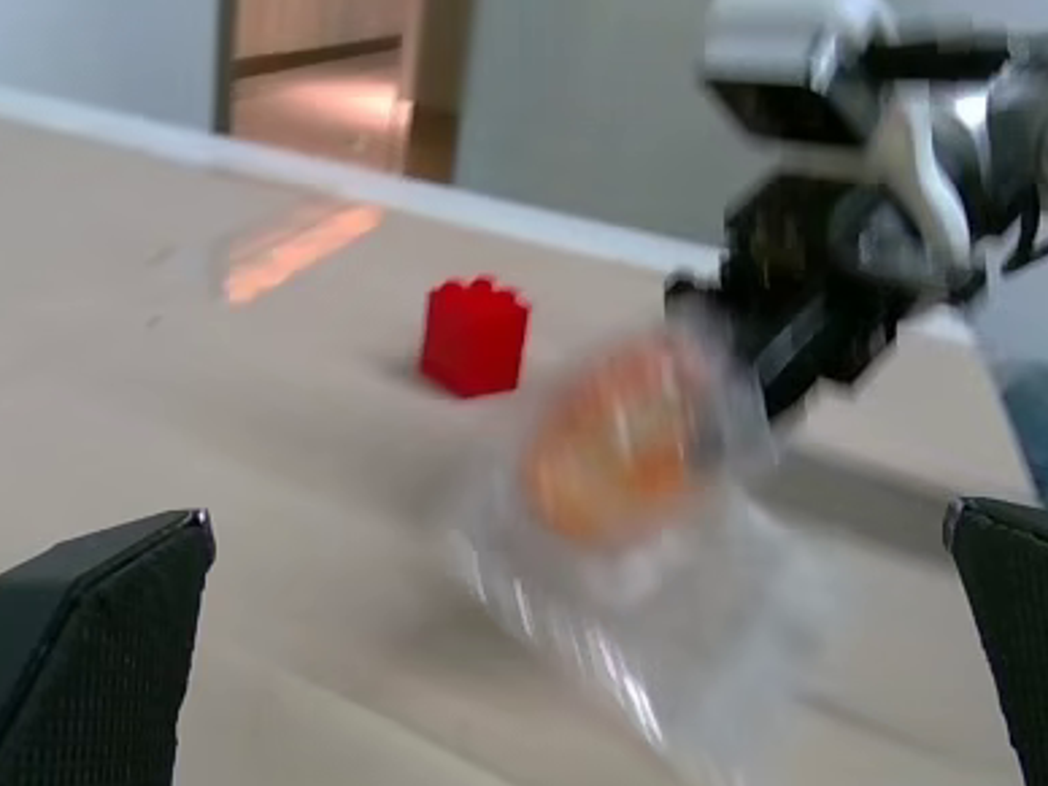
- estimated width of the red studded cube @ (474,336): 1.6 inches
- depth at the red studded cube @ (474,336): 16.5 inches
